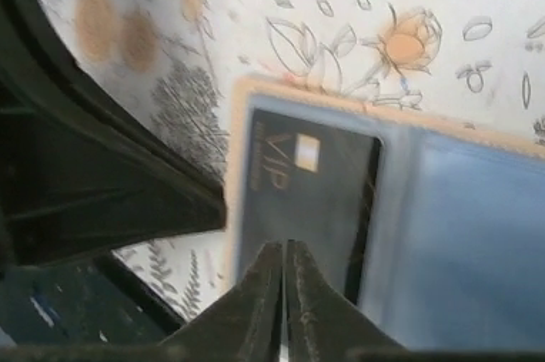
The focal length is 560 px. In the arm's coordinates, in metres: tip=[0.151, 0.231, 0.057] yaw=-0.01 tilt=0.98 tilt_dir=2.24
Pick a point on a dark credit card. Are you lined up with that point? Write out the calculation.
Dark credit card: pixel (308, 171)
Spot straight below the gripper: (372, 228)
Error right in the picture ≈ -0.025 m
Error up in the picture ≈ 0.016 m
Picture right, in the arm's axes = (cos(yaw), sin(yaw)) = (cos(-0.01), sin(-0.01)) = (1.000, -0.010)
Picture up, in the arm's axes = (-sin(yaw), cos(yaw)) = (0.010, 1.000)
Move = error right * picture right + error up * picture up = -0.025 * (1.000, -0.010) + 0.016 * (0.010, 1.000) = (-0.025, 0.016) m
Goal = tip + move = (0.151, 0.231) + (-0.025, 0.016) = (0.126, 0.247) m
Distance to move = sqrt((-0.025)^2 + 0.016^2) = 0.030 m
Lined up (within 0.02 m)? 0.030 >= 0.02, so no
